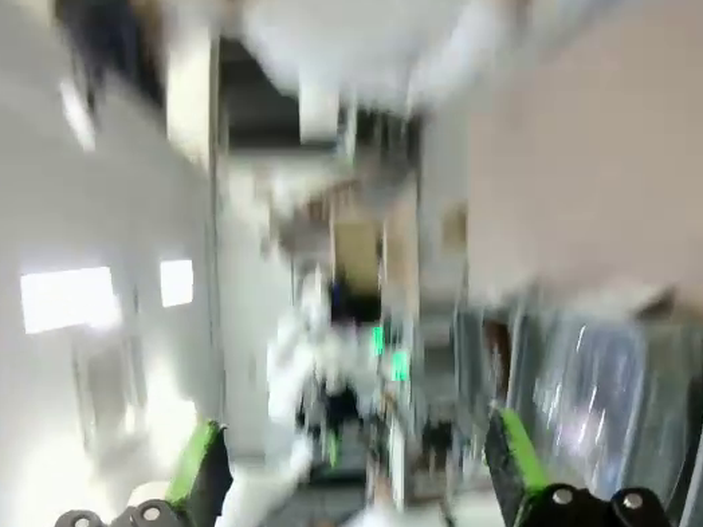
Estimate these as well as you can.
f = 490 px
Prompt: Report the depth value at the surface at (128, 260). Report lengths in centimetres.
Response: 304.0 centimetres

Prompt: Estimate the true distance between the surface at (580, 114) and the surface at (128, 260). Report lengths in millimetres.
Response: 3071 millimetres

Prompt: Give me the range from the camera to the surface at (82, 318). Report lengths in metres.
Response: 2.410 metres

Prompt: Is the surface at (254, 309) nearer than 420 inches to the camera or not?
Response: yes

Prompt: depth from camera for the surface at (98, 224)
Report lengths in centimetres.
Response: 267.2 centimetres

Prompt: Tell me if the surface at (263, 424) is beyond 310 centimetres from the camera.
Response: yes

